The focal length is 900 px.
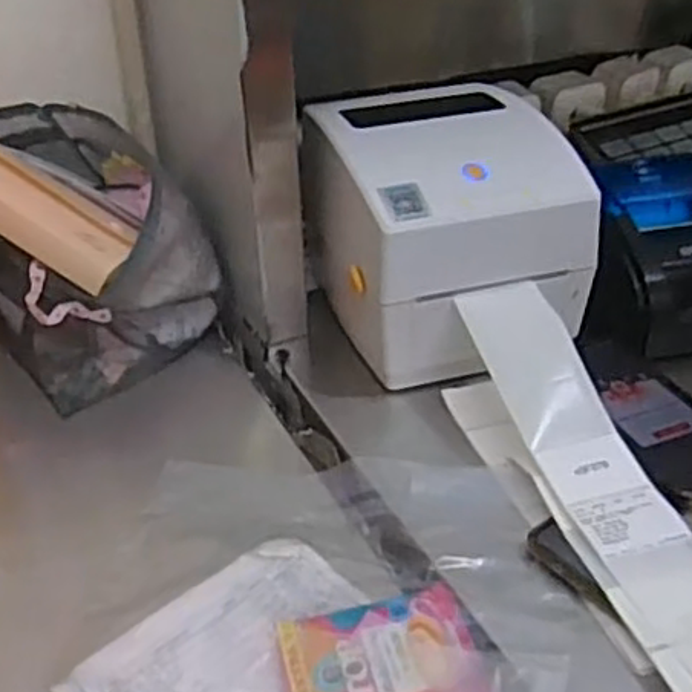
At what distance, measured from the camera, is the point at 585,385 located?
24.19 inches

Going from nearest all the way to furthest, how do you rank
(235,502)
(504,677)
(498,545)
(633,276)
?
(504,677) → (498,545) → (235,502) → (633,276)

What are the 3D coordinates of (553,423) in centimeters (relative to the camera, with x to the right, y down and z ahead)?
(13.5, 5.0, 59.5)

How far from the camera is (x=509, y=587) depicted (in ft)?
1.732

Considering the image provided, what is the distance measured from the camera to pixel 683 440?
0.617 meters

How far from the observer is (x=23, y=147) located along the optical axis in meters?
0.842

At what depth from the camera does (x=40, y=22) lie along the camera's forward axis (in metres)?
0.832

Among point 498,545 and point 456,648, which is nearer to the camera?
point 456,648

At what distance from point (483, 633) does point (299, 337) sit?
1.031 ft

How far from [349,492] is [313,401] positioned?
93mm

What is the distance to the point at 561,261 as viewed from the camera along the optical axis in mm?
663

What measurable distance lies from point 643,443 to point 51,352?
0.478 meters

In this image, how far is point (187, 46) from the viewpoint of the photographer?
862mm

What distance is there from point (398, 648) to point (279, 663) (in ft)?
0.218

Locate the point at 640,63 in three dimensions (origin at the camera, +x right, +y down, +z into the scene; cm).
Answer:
(36.5, -35.0, 111.8)

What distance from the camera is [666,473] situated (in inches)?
23.33

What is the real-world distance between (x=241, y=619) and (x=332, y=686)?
0.246 ft

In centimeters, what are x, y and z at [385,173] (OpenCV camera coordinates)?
(2.8, -12.3, 63.8)

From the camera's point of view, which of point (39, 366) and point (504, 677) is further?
point (39, 366)

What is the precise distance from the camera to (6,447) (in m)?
0.844

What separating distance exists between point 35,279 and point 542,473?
0.403m

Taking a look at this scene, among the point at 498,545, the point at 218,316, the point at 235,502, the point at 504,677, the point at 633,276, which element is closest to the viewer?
the point at 504,677

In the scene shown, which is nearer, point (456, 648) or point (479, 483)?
point (456, 648)
